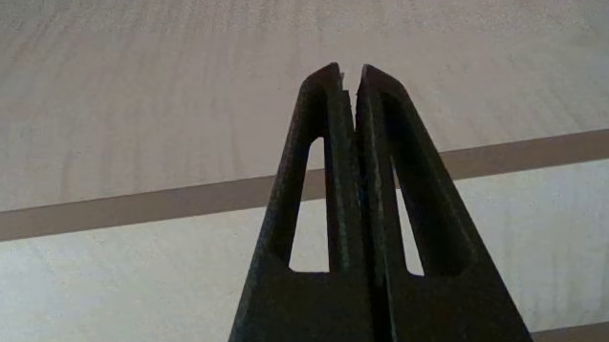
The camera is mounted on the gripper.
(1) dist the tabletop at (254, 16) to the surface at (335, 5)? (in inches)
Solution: 2.0 inches
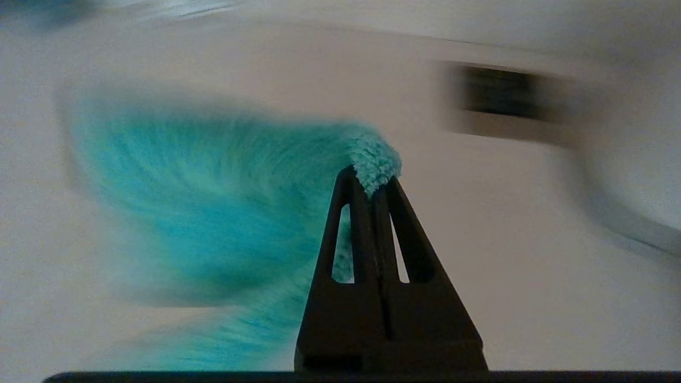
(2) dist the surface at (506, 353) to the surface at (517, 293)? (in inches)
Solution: 2.3 inches
